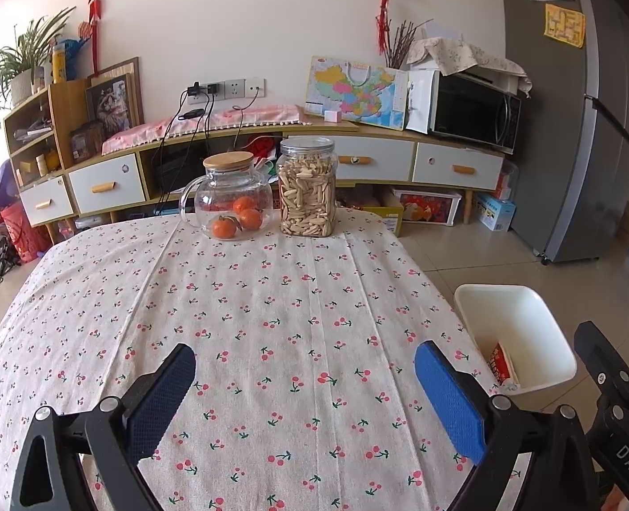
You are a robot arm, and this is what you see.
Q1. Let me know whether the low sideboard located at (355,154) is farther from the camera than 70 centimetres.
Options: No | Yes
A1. Yes

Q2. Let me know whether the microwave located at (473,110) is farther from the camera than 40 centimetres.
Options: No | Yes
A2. Yes

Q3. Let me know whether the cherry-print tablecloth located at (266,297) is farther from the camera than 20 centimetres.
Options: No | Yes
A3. Yes

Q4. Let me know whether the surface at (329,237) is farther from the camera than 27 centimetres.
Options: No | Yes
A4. Yes

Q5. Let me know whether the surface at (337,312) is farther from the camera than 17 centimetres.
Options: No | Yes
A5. Yes

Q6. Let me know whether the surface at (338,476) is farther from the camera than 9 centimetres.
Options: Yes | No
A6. Yes

